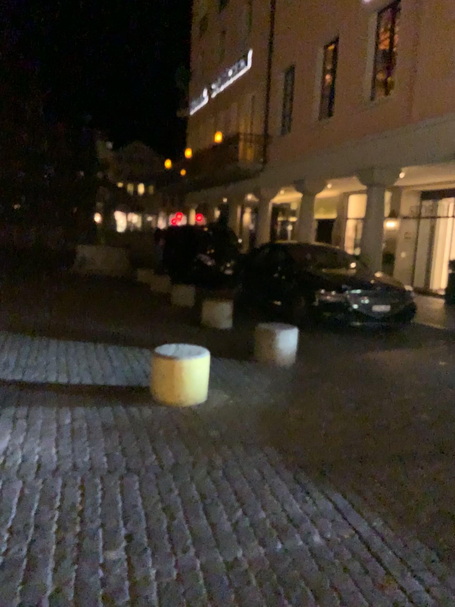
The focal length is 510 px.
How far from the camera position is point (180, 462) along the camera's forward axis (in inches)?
127

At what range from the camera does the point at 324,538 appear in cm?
248

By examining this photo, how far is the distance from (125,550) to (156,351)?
2176mm

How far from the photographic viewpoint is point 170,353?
4.31 metres

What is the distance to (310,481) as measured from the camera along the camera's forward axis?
3092 mm

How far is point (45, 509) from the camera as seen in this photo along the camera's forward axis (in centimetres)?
258

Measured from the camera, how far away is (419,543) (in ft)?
8.19

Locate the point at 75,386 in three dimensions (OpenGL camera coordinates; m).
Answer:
(-1.33, -0.79, -4.52)

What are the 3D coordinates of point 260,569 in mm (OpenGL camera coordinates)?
(148, -1178, -2209)

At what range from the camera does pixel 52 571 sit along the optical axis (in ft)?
6.94

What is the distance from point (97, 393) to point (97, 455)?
1194 millimetres

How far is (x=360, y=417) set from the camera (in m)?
4.25

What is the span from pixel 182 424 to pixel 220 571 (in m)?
1.74

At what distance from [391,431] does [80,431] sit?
235 centimetres

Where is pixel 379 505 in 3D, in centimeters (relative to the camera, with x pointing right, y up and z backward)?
(85, -116, -286)

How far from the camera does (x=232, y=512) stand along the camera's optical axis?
8.75 ft
